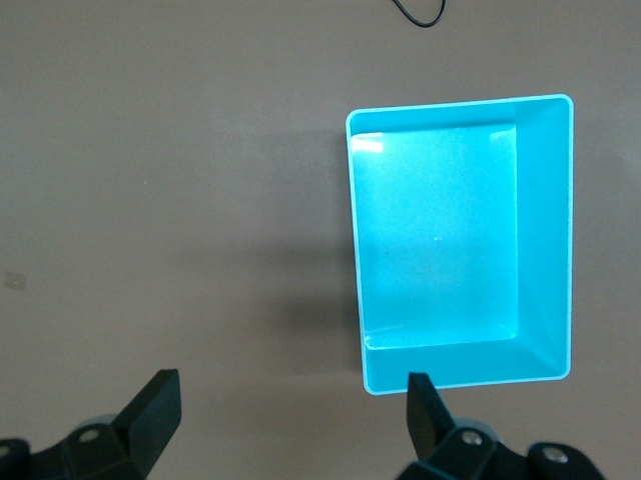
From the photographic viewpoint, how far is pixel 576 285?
531mm

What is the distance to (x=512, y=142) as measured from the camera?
1.669 feet

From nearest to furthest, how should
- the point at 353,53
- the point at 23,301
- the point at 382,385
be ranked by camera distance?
the point at 382,385, the point at 353,53, the point at 23,301

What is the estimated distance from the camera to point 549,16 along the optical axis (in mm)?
491

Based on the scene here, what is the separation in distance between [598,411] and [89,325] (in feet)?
2.400

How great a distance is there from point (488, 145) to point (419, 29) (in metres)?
0.174

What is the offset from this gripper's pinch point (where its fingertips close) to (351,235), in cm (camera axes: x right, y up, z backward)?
(4.8, 6.8, -35.7)

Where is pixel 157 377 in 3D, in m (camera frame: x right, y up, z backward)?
(-0.060, -0.050, -0.140)

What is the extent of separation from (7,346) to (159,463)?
0.884 feet

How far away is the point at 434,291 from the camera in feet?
1.748

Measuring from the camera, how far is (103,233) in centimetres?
51.8

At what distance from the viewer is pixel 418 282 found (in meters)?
0.531

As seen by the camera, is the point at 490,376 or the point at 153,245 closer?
the point at 490,376

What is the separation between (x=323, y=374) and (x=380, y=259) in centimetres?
18.1

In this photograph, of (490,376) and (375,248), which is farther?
(375,248)

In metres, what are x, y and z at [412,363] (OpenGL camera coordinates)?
(0.116, -0.159, -0.504)

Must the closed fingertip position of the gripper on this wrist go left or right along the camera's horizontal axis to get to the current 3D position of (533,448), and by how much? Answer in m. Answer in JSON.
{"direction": "right", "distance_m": 0.065}

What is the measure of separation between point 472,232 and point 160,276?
16.80 inches

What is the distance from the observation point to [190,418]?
1.803ft

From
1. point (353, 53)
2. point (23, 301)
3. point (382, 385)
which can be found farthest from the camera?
point (23, 301)

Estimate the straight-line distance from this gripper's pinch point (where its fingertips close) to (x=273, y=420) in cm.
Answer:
43.8

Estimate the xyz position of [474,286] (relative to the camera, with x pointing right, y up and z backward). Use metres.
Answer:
(0.208, -0.062, -0.532)

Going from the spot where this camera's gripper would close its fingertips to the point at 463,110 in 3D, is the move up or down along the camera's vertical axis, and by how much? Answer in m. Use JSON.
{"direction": "up", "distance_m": 0.205}

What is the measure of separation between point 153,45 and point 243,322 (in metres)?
0.380

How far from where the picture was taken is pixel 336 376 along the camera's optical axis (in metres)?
0.544

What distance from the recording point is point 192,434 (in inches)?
21.74

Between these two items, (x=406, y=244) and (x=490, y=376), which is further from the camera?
(x=406, y=244)
